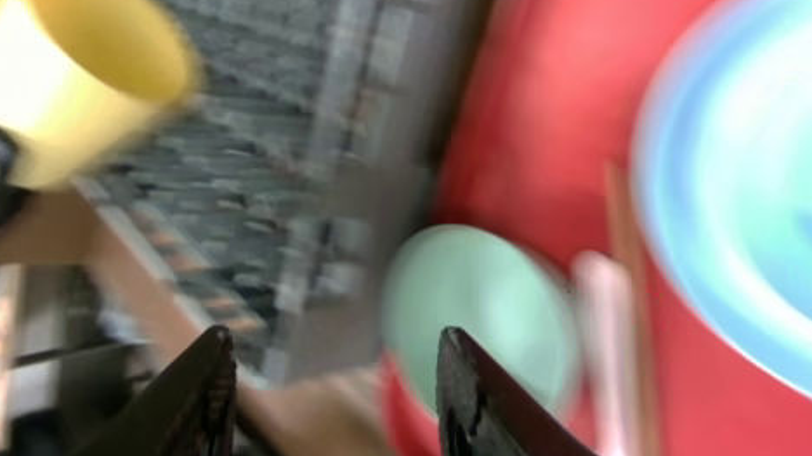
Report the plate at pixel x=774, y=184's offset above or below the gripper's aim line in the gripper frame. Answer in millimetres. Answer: Down 46 mm
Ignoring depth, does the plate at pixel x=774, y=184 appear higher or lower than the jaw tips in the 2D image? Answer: Higher
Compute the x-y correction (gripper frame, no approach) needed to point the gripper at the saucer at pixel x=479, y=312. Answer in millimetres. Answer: Right 91 mm and down 174 mm
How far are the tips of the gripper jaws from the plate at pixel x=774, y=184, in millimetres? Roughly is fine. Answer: About 245 mm
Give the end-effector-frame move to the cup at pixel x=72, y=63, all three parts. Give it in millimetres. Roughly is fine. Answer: Left 94 mm, up 15 mm and forward 121 mm
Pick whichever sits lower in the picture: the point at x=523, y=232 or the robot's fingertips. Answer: The robot's fingertips
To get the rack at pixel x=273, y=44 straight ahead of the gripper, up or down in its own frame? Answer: Down
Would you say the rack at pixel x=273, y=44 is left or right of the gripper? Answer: Left
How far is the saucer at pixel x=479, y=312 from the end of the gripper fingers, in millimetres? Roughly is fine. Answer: About 288 mm
